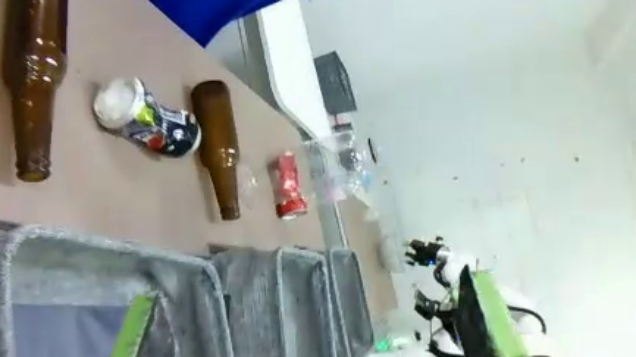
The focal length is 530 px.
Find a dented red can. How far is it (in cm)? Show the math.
Position in the image: (288, 185)
Endpoints: (279, 157), (294, 216)
Apparent span = √((294 − 279)² + (216 − 157)²) = 61 px
Physical span ≈ 11.8 cm
Distance = focal length × physical span ÷ apparent span = 530 × 11.8 ÷ 61 = 102.5 cm
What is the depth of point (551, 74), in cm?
342.6
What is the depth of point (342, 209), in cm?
223.4
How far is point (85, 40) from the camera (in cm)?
51.0
